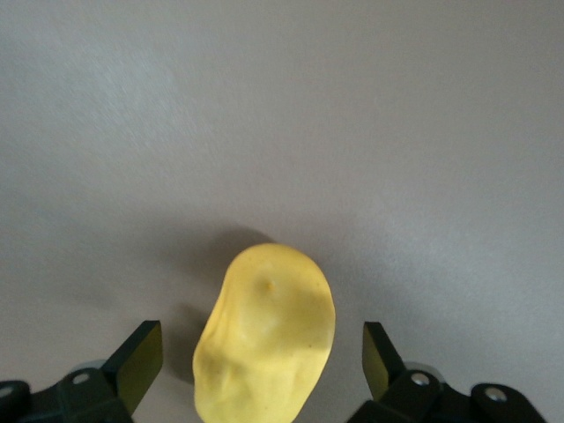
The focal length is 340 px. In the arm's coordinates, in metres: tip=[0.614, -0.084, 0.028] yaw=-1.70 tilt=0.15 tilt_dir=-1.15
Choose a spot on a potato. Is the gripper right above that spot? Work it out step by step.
Potato: at (264, 340)
Spot straight below the gripper: (263, 344)
Error right in the picture ≈ 0.000 m
Error up in the picture ≈ 0.010 m
Picture right, in the arm's axes = (cos(yaw), sin(yaw)) = (cos(-1.70), sin(-1.70)) = (-0.129, -0.992)
Picture up, in the arm's axes = (-sin(yaw), cos(yaw)) = (0.992, -0.129)
Move = error right × picture right + error up × picture up = 0.000 × (-0.129, -0.992) + 0.010 × (0.992, -0.129) = (0.010, -0.001) m
Goal = tip + move = (0.614, -0.084) + (0.010, -0.001) = (0.624, -0.085) m
Length of the move = √(0.010² + (-0.001)²) = 0.010 m
Lined up (within 0.02 m)? 0.010 < 0.02, so yes
